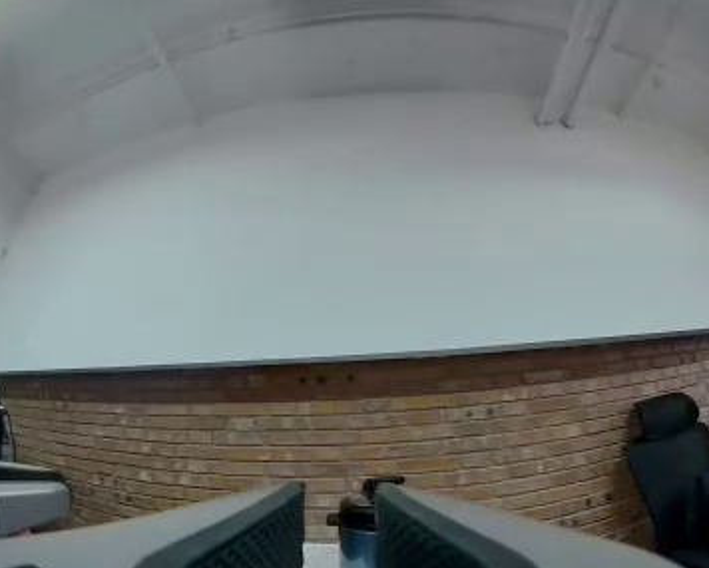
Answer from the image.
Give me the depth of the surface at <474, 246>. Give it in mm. Maybe 1229 millimetres.
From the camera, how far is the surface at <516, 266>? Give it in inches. Approximately 46.3 inches.
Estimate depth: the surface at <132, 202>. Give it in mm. Its depth is about 1542 millimetres.
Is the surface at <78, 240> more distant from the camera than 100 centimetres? Yep
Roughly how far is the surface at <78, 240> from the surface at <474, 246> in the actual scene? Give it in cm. 217.2 centimetres
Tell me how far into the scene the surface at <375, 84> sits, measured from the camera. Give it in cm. 182.7 centimetres from the camera.
